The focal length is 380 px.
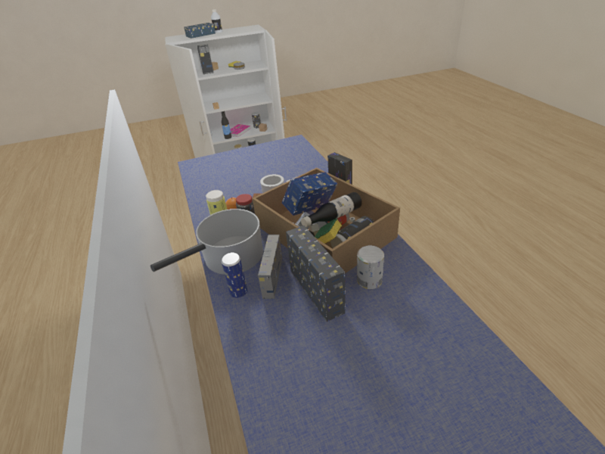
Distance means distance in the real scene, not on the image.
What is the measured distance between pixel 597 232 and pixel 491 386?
1979 mm

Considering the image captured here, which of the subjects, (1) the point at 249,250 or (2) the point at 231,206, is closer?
(1) the point at 249,250

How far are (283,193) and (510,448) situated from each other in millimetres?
987

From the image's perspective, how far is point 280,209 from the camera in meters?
1.439

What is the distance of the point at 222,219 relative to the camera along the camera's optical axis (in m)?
1.309

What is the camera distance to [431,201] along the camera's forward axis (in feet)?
8.745

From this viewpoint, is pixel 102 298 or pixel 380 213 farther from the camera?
pixel 380 213

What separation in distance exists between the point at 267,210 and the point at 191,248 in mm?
285

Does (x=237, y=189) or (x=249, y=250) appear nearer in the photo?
(x=249, y=250)

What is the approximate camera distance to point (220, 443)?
146.9cm

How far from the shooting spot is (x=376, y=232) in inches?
46.90

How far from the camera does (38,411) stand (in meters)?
1.631

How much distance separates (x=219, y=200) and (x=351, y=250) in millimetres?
489

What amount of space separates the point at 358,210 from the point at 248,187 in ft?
1.686

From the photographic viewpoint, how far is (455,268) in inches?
83.68

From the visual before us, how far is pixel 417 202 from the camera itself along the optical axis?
2.670m

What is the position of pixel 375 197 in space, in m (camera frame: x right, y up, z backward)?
(0.244, 0.100, -1.283)

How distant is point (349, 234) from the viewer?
1191 mm

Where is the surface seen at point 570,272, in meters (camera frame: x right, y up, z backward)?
(1.429, -0.240, -2.045)

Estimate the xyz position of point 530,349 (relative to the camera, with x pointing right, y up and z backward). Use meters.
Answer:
(1.007, -0.540, -1.696)

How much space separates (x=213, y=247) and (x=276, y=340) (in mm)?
341

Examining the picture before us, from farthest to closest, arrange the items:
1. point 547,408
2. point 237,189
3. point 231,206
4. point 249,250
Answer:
1. point 237,189
2. point 231,206
3. point 249,250
4. point 547,408

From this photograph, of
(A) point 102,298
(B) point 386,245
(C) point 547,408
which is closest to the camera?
(A) point 102,298
